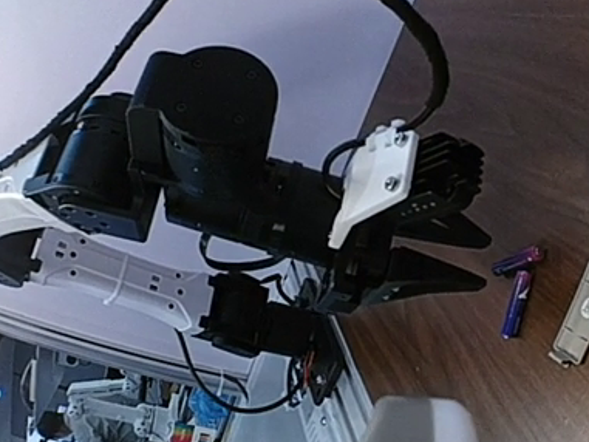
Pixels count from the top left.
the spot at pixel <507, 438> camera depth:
0.283 meters
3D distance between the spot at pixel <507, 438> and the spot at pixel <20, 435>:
4.714 meters
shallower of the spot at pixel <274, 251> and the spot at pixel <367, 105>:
The spot at pixel <274, 251>
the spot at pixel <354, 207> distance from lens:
0.260 meters
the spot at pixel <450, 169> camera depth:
0.224 meters
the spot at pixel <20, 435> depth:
3.882 meters
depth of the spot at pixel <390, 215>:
0.251 meters
